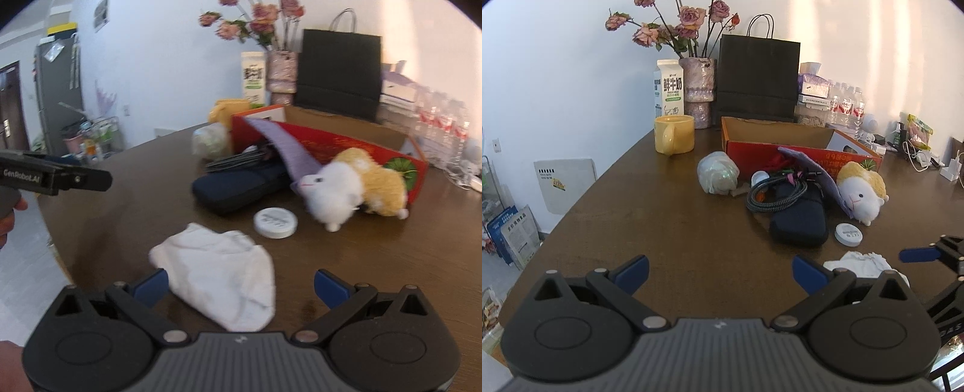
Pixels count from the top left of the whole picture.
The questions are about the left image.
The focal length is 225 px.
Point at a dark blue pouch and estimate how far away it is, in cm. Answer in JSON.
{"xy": [235, 189], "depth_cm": 24.4}
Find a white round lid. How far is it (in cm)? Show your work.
Position in the image: (276, 223)
Edge pixels: (253, 222), (297, 222)
Size in the image = 297 - 253 = 44 px
Physical size ≈ 4.5 cm
Distance from the camera = focal length × physical size / size in the image = 225 × 4.5 / 44 = 23.0 cm
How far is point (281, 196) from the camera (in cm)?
27.9
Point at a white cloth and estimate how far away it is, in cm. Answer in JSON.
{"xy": [223, 277], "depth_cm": 16.4}
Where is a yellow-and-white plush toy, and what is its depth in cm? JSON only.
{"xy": [355, 184], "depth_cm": 21.3}
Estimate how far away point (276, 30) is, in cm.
51.3
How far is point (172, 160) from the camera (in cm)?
38.9
